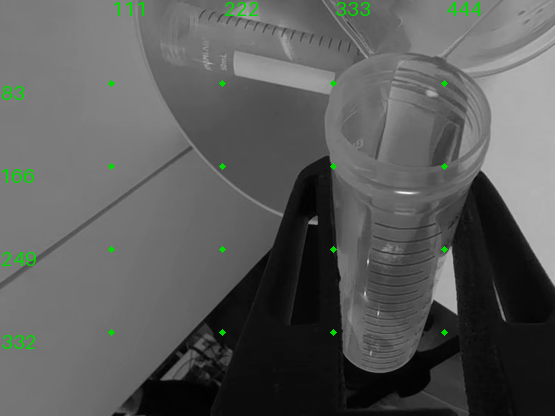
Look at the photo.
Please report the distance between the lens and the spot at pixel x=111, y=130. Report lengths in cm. 37.5
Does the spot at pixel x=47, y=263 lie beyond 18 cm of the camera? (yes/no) Yes.
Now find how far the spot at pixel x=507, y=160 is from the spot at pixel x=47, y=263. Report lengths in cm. 33.8
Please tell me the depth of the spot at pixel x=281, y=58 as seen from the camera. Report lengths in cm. 23.9
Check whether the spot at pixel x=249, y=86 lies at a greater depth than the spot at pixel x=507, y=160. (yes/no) Yes.
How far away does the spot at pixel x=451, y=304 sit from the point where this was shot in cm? 36.1
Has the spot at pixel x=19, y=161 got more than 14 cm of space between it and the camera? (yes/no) Yes.
